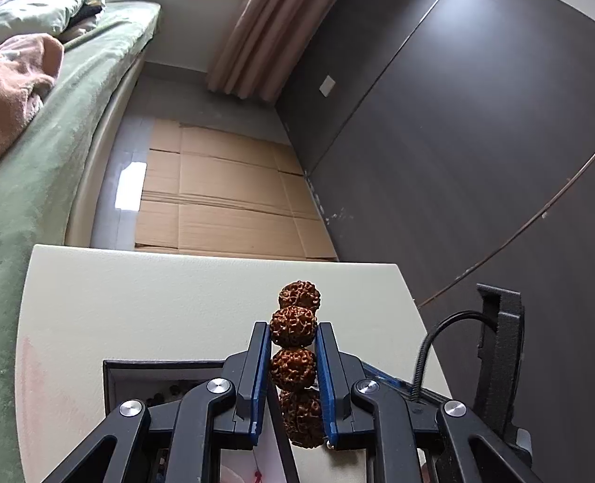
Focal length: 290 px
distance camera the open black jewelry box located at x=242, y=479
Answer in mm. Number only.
154
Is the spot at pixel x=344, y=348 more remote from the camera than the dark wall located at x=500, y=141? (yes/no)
No.
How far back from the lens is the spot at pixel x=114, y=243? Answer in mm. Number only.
674
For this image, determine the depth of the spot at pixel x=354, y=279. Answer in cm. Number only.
34.5
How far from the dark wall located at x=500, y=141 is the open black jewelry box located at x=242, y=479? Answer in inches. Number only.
31.5
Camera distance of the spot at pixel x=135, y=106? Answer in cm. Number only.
106.4
